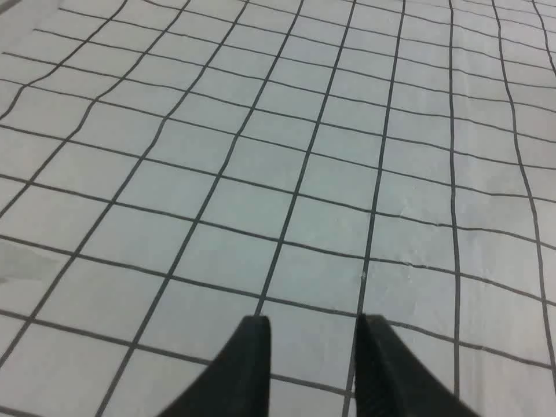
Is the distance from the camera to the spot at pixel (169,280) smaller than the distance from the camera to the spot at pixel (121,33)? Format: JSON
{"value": true}

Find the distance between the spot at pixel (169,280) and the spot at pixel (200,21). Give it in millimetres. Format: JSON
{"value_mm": 288}

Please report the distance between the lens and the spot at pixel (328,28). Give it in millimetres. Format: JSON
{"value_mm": 486}

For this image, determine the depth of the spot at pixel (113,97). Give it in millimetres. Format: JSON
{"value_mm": 370}

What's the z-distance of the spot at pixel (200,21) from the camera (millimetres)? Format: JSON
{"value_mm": 467}

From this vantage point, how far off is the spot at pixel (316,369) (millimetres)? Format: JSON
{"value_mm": 234}

